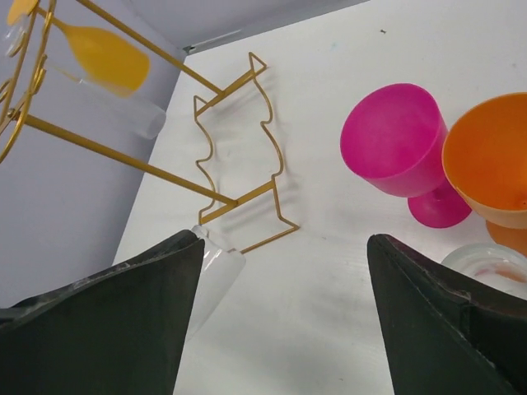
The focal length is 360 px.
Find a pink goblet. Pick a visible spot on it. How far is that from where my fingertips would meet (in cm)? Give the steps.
Where the fingertips would meet: pixel (283, 239), depth: about 14.9 cm
Pink goblet: pixel (395, 131), depth: about 32.9 cm
Ahead = object depth - fingertip depth = 32.9 - 14.9 = 18.0 cm
Right of the fingertips: about 10.1 cm
Down from the fingertips: about -7.8 cm
Total distance = sqrt(ahead^2 + right^2 + down^2) = sqrt(18.0^2 + 10.1^2 + (-7.8)^2) = 22.1 cm
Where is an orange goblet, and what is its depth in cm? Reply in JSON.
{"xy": [519, 150], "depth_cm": 27.3}
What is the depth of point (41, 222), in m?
0.697
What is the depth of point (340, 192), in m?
0.484
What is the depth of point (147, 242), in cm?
71.1
